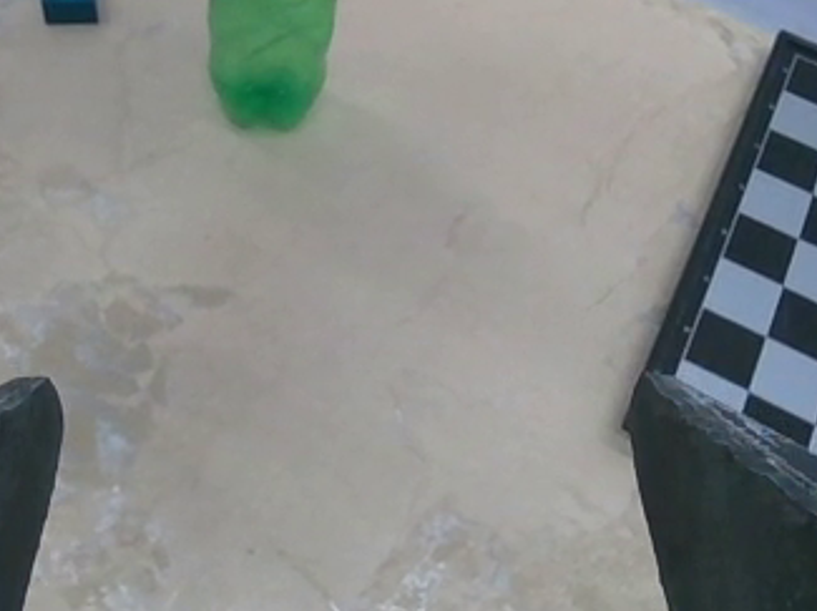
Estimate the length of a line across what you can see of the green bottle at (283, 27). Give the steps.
True span ≈ 6.4 cm
Edge pixels: (209, 27), (333, 27)
Span in pixels = 333 - 209 = 124 px
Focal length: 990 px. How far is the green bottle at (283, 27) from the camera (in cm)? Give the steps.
Distance = focal length * true span / span in pixels = 990 * 6.4 / 124 = 51.1 cm
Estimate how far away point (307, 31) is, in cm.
50.3
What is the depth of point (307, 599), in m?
0.436
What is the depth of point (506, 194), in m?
0.563
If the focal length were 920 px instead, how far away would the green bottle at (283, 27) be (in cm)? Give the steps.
Distance = focal length * true span / span in pixels = 920 * 6.4 / 124 = 47.5 cm
